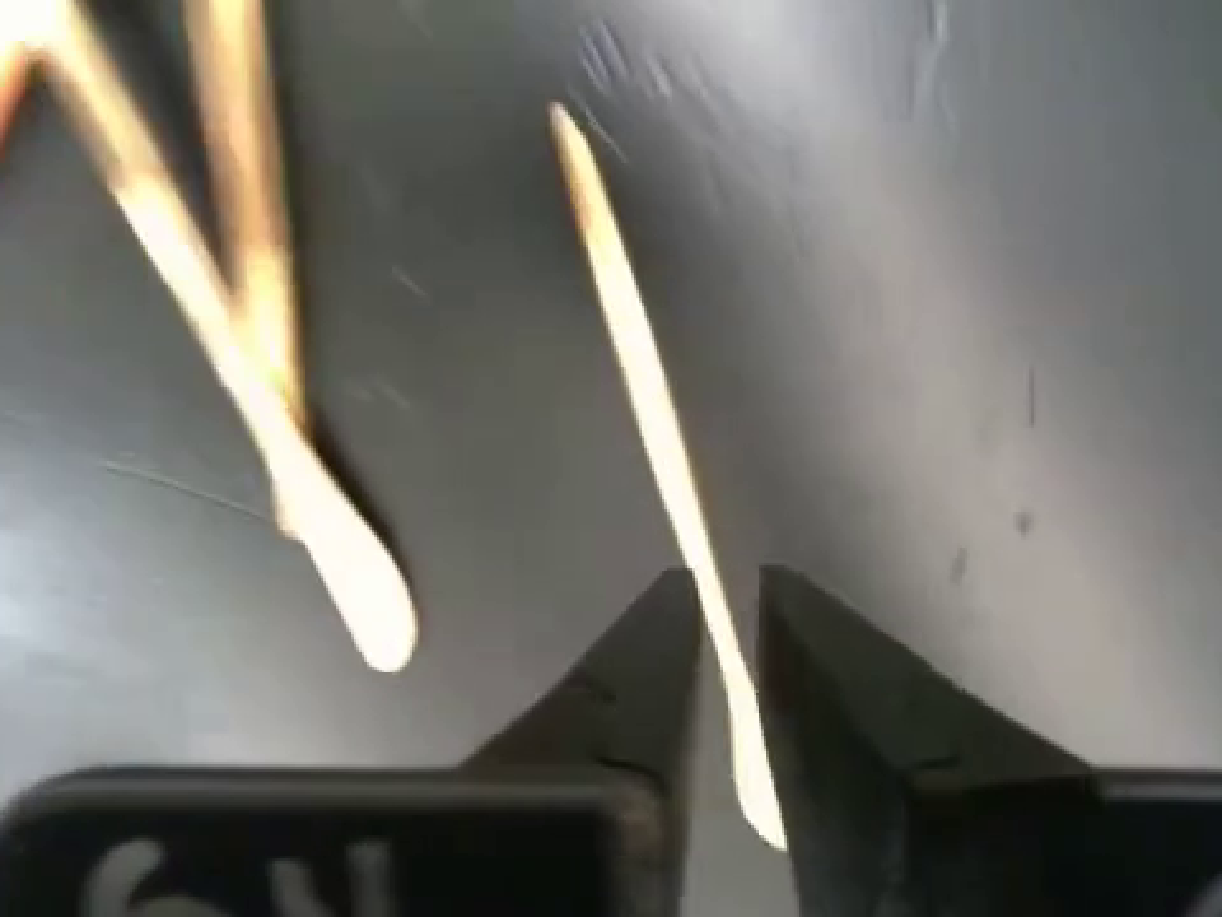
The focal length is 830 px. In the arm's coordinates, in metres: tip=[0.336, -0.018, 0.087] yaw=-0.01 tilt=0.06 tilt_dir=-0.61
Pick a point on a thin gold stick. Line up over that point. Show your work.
Thin gold stick: pixel (625, 360)
Spot straight below the gripper: (670, 394)
Error right in the picture ≈ -0.011 m
Error up in the picture ≈ 0.008 m
Picture right, in the arm's axes = (cos(yaw), sin(yaw)) = (cos(-0.01), sin(-0.01)) = (1.000, -0.010)
Picture up, in the arm's axes = (-sin(yaw), cos(yaw)) = (0.010, 1.000)
Move = error right × picture right + error up × picture up = -0.011 × (1.000, -0.010) + 0.008 × (0.010, 1.000) = (-0.011, 0.008) m
Target = tip + move = (0.336, -0.018) + (-0.011, 0.008) = (0.325, -0.010) m
Length of the move = √((-0.011)² + 0.008²) = 0.014 m
Lined up to begin with (within 0.02 m)? 0.014 < 0.02, so yes
